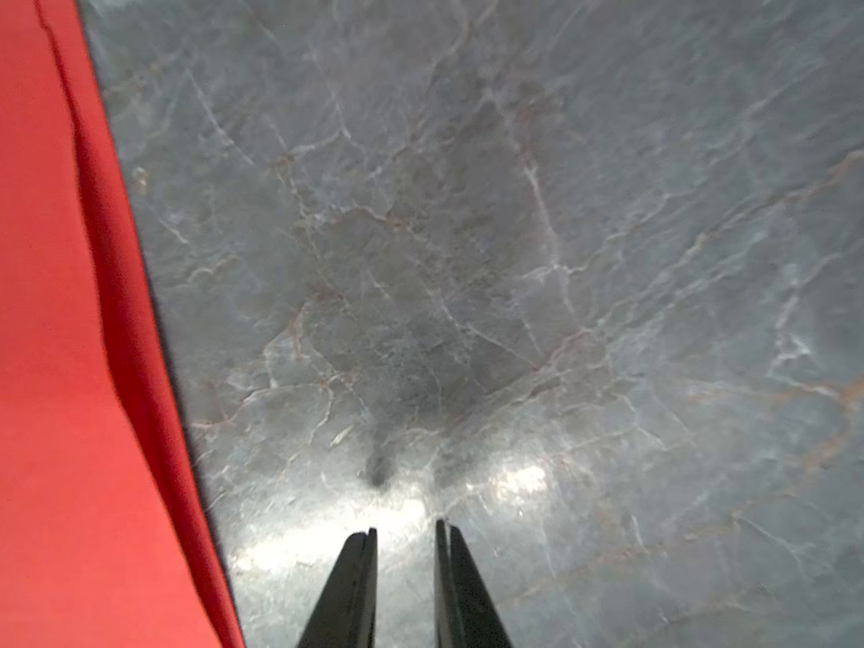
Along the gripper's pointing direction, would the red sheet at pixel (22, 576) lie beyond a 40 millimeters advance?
nope

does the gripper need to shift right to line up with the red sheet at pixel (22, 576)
nope

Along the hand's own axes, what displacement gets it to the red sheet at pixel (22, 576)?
left 122 millimeters; down 32 millimeters; forward 18 millimeters

